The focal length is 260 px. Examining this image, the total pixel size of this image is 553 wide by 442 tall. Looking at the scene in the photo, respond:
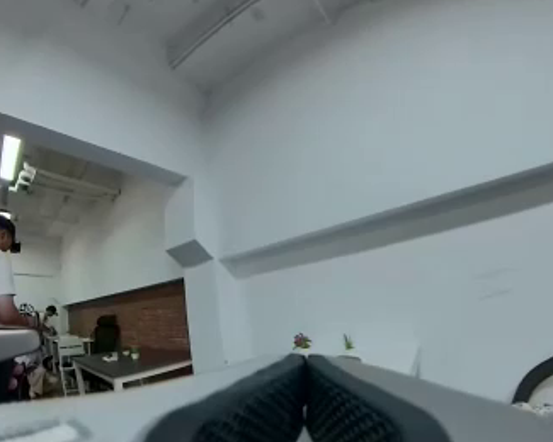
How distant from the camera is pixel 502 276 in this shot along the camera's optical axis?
3.196 feet

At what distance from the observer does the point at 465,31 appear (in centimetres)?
109.5

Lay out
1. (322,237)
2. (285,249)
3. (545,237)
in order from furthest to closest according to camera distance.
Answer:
1. (285,249)
2. (322,237)
3. (545,237)

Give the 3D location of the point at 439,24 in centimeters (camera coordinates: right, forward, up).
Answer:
(99.1, 119.6, 126.0)

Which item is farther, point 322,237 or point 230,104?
point 230,104

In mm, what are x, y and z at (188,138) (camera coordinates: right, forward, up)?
(-782, 2173, 721)

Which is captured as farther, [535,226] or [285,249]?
[285,249]

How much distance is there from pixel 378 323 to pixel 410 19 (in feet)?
6.465

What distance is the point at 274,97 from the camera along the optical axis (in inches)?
74.67

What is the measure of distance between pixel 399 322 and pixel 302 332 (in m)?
0.637

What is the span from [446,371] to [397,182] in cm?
104.5

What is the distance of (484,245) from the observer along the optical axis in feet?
3.460

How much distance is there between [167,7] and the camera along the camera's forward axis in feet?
5.746

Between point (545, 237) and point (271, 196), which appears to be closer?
point (545, 237)

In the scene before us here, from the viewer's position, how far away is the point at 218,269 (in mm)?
1924

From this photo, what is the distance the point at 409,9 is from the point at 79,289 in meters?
6.306

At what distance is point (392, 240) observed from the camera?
135.6 centimetres

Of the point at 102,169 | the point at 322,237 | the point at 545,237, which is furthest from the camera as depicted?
the point at 102,169

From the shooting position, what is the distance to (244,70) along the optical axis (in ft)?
7.244

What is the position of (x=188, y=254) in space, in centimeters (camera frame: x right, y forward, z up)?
(-70.6, 200.1, -26.1)

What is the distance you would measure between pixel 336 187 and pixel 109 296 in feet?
12.131

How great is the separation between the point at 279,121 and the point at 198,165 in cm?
79.9

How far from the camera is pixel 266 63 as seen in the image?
6.714 ft
